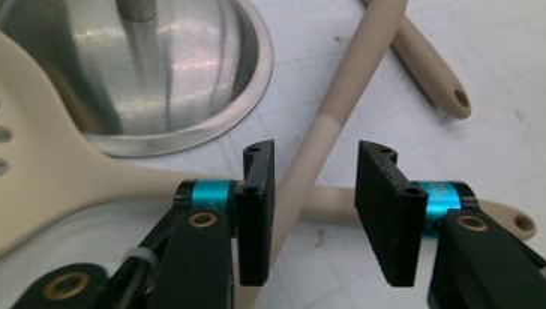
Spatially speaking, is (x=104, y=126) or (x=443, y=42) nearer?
(x=104, y=126)

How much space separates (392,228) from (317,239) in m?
0.079

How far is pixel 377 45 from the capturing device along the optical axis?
0.176m

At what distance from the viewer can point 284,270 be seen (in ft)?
0.476

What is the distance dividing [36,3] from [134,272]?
0.178 metres

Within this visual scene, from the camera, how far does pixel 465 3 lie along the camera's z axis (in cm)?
28.5

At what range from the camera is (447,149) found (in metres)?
0.201

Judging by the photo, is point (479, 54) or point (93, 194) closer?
point (93, 194)

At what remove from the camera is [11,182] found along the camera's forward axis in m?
0.128

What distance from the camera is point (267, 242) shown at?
8.0 centimetres

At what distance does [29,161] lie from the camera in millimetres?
132

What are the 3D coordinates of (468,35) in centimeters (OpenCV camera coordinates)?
(16.4, -10.0, 26.4)

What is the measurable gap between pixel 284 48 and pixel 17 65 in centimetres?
13.5

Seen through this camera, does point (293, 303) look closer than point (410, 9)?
Yes

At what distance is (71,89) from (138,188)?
59 millimetres

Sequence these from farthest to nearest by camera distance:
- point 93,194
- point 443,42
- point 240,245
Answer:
point 443,42, point 93,194, point 240,245

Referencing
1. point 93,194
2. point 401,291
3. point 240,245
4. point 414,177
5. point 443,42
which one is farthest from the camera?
point 443,42

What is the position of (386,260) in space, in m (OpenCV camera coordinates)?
(0.030, 0.028, 0.084)

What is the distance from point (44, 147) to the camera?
0.136 meters

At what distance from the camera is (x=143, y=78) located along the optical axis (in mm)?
166

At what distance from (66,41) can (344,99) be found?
5.44 inches

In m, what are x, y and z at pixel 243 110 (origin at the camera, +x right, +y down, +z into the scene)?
(-0.015, -0.024, 0.175)

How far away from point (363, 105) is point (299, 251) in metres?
0.100
